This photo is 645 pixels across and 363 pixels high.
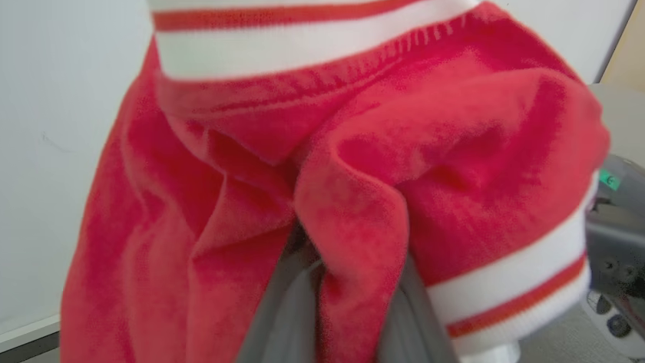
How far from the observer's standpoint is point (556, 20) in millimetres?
1027

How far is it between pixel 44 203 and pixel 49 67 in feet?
0.625

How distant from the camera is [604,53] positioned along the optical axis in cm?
126.4

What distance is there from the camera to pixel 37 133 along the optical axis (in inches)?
17.56

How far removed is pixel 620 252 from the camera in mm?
119

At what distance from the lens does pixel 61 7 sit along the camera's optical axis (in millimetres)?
389

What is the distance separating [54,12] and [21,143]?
0.161m

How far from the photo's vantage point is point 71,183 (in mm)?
506

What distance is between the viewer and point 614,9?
47.84 inches

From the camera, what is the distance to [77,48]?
0.421 m

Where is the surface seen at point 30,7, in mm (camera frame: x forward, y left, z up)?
(375, 301, 180)

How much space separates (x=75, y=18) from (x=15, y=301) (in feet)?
1.414

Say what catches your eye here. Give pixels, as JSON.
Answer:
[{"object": "clothing", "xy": [348, 180]}]

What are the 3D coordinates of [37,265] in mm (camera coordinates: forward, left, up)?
(544, 412, -121)

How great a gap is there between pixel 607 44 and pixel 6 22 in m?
1.631
